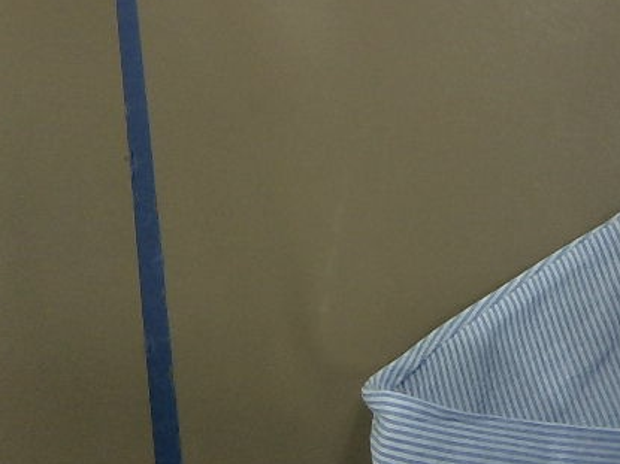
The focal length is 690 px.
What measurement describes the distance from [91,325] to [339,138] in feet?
0.410

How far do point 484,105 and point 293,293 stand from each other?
112mm

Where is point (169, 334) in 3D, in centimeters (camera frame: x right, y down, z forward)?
(-5.4, 4.0, 27.3)

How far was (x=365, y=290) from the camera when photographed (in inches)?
10.57

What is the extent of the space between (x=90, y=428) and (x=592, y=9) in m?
0.269

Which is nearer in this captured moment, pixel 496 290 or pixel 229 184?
pixel 496 290

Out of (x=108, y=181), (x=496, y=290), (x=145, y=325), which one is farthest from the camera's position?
(x=108, y=181)

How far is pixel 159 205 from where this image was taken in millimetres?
292

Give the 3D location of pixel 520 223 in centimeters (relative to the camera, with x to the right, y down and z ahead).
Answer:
(8.3, -0.3, 26.9)

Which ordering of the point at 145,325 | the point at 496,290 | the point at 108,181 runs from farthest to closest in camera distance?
1. the point at 108,181
2. the point at 145,325
3. the point at 496,290

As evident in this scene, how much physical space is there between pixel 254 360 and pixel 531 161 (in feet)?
0.443

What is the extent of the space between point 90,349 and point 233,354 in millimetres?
57

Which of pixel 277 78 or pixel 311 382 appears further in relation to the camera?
pixel 277 78

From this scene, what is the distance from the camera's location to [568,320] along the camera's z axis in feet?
0.817

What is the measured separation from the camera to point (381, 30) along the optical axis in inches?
12.02

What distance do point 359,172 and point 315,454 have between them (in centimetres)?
11.1

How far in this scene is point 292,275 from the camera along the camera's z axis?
274 mm

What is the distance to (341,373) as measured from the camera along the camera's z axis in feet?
0.851

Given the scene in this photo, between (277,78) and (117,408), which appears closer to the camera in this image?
(117,408)

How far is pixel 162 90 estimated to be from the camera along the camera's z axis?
1.020 feet

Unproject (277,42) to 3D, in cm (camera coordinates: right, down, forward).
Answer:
(-1.5, -8.5, 31.0)

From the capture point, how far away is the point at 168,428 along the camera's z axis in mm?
261

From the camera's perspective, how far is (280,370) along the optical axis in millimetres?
263
